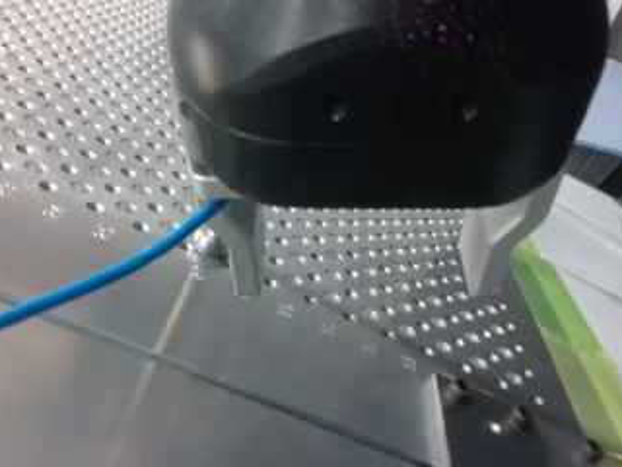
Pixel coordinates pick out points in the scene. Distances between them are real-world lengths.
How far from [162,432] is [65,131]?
0.579 feet

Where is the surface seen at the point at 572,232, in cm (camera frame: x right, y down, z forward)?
(26.6, -0.1, 59.9)

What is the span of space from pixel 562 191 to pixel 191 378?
0.676 metres

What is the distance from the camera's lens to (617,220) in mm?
786

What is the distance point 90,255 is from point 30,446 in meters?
0.086

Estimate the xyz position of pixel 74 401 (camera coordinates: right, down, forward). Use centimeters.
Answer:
(-6.6, 4.7, 16.6)

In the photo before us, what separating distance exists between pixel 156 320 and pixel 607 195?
82.7 centimetres

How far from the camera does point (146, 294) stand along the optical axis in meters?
0.217

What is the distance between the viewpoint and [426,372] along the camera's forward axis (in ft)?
0.842

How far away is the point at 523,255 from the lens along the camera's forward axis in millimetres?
446

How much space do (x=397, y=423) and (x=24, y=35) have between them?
12.43 inches

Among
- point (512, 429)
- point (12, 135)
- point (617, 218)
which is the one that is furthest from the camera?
point (617, 218)

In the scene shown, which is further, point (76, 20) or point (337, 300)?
point (76, 20)

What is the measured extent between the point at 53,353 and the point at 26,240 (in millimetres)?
55

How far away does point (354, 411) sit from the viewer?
21.5 cm

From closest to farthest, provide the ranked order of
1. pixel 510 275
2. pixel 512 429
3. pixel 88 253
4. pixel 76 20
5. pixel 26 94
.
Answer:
1. pixel 88 253
2. pixel 512 429
3. pixel 26 94
4. pixel 510 275
5. pixel 76 20

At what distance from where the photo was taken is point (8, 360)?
0.167 metres

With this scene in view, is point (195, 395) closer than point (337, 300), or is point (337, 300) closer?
point (195, 395)

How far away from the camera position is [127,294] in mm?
212

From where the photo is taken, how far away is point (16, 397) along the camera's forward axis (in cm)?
15.9

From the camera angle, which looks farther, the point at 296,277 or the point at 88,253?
the point at 296,277

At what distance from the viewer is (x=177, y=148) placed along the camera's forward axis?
330 millimetres

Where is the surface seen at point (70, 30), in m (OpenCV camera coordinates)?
(-0.163, -0.138, 0.410)
